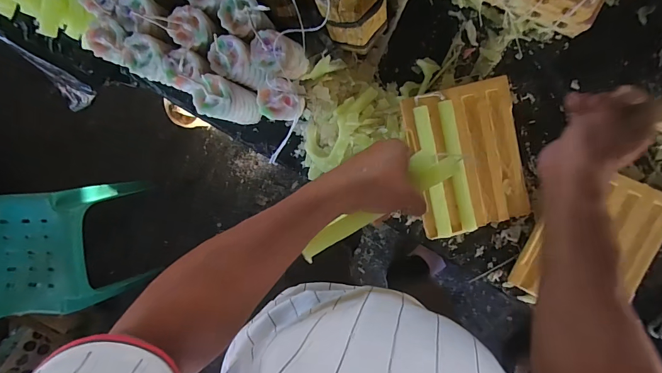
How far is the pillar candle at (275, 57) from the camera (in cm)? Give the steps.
Edges: (251, 41), (307, 71)
Actual span: about 9.0 cm
Span in pixels = sqrt((307 - 251)^2 + (71 - 41)^2) = 64 px
Focal length: about 360 px
Depth = focal length * actual span / span in pixels = 360 * 9.0 / 64 = 50.6 cm
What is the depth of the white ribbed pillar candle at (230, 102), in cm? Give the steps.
Edges: (191, 93), (261, 114)
Actual span: about 10.9 cm
Span in pixels = sqrt((261 - 191)^2 + (114 - 93)^2) = 73 px
Depth = focal length * actual span / span in pixels = 360 * 10.9 / 73 = 53.8 cm
